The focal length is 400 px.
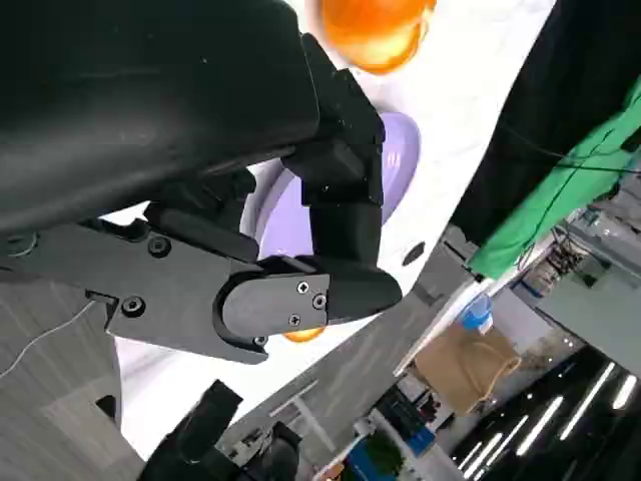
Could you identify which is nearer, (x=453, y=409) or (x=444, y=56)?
(x=444, y=56)

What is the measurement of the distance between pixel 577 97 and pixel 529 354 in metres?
6.18

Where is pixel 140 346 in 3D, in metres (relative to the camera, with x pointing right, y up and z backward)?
(-0.157, -0.089, -0.332)

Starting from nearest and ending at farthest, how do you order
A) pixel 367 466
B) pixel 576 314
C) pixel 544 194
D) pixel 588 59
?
pixel 588 59 < pixel 544 194 < pixel 576 314 < pixel 367 466

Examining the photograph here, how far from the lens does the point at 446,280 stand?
44.36 inches

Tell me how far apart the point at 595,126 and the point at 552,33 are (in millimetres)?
164

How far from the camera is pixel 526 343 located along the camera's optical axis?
582.8 cm

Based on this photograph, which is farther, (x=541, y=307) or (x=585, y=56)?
(x=541, y=307)

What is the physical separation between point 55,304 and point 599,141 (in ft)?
4.86

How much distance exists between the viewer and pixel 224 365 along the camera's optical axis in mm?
486

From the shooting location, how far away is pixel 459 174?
0.60 metres

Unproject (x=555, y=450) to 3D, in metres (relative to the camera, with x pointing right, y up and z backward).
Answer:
(2.625, -2.394, -4.460)

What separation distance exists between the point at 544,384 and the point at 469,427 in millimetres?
1317

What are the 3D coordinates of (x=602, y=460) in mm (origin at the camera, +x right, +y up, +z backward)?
(2781, -2206, -3923)

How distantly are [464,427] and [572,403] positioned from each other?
167.2 centimetres

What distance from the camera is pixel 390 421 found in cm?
645.7

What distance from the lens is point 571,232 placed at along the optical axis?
125.5cm

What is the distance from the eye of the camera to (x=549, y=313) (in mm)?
1159

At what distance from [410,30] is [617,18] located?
0.51 metres

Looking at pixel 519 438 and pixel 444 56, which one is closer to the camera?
pixel 444 56

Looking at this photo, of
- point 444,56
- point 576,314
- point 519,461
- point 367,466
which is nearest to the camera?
point 444,56

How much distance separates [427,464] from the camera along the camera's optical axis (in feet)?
19.11

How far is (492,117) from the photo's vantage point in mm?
535
